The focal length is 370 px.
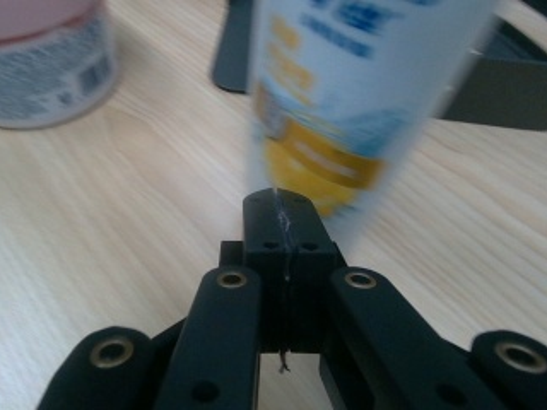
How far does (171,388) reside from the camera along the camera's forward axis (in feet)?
0.15

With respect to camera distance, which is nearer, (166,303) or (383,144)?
(383,144)

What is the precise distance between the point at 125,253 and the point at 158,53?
0.15 metres

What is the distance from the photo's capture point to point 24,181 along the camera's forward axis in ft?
0.54

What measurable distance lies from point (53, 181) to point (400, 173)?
17.1 centimetres

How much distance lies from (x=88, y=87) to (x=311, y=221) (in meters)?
0.16

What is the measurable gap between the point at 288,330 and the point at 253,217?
27 mm

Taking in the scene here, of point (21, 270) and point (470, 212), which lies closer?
point (21, 270)

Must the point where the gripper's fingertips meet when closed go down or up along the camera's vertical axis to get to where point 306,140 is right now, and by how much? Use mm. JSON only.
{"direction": "up", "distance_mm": 26}

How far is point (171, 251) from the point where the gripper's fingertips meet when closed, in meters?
0.06

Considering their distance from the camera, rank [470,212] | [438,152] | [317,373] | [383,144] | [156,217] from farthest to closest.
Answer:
[438,152]
[470,212]
[156,217]
[317,373]
[383,144]

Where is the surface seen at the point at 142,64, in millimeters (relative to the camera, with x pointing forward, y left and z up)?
(226, 82, 89)

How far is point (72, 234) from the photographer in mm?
151

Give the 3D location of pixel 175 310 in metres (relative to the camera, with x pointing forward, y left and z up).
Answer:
(0.139, 0.038, -0.040)

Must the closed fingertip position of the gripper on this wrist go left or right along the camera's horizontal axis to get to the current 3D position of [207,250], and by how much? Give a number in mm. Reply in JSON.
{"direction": "left", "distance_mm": 26}

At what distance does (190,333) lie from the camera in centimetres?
5.6

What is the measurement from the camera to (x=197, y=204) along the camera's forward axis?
0.555 ft

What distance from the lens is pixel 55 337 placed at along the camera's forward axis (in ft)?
0.41

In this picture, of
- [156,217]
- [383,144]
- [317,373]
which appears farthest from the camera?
[156,217]

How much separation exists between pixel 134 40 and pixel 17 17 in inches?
4.09

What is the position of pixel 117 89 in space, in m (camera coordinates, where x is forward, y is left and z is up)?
(0.209, 0.091, 0.068)

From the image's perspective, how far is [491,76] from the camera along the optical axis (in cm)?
20.6

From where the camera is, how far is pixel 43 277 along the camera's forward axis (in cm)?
13.8

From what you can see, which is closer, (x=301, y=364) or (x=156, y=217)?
(x=301, y=364)

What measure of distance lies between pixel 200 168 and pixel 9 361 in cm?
11.1

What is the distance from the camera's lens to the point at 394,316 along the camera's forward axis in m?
0.06

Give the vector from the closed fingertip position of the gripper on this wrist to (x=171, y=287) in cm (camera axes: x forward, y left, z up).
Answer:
(3.1, 3.8, -2.7)
